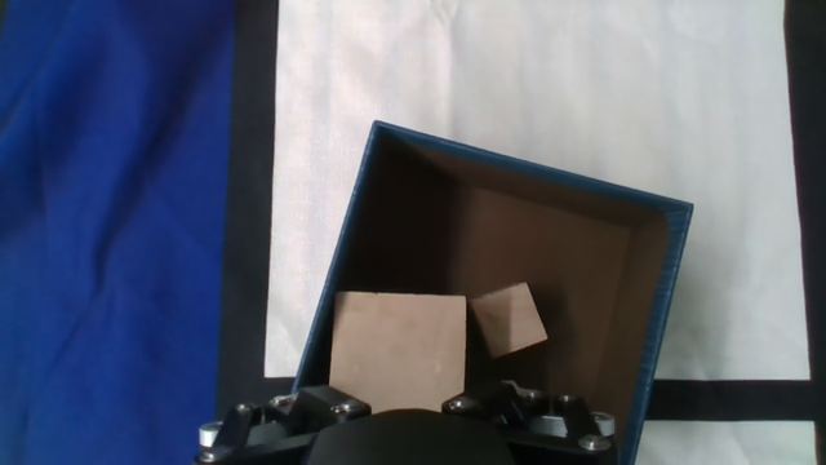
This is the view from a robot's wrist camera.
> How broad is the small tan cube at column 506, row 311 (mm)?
About 30 mm.
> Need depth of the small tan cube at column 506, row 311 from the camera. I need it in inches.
Close to 12 in.
